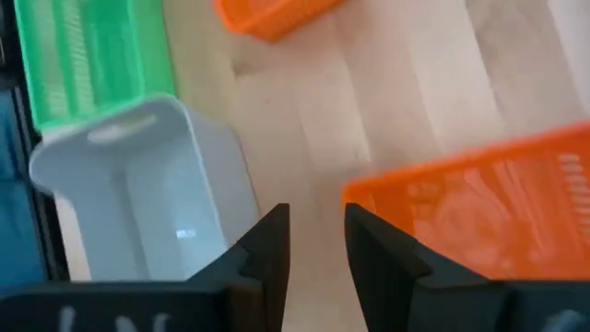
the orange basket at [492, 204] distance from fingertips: 17.1 cm
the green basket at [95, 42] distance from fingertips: 31.0 cm
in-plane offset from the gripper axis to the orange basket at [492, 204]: right by 13.4 cm, down by 4.6 cm
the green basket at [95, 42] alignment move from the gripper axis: left by 20.7 cm, up by 6.7 cm
